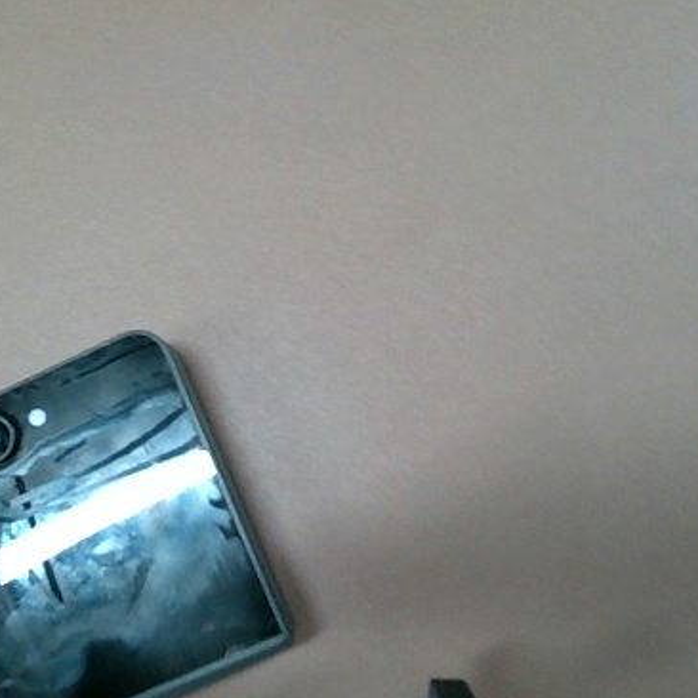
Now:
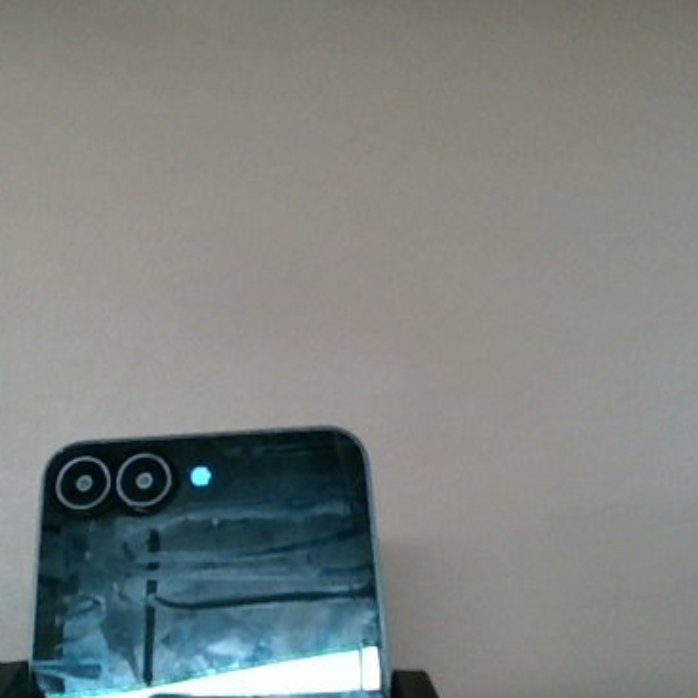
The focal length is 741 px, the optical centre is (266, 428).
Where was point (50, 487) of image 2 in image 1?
moved
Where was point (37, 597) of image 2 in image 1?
moved
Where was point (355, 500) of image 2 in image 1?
moved
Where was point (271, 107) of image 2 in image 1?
out of view
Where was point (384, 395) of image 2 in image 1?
[299, 54]
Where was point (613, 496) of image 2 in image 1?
[674, 46]
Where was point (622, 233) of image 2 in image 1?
out of view
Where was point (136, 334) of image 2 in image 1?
out of view
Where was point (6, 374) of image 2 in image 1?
out of view
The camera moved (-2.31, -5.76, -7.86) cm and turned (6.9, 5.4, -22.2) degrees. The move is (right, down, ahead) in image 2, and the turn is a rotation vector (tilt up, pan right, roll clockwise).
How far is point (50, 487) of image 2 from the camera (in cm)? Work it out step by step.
Same point in image 1: it moved, so can't triangulate
Depth by eye ≈ 16.2 cm
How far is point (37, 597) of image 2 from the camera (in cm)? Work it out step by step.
Same point in image 1: it moved, so can't triangulate
Depth by eye ≈ 15.4 cm
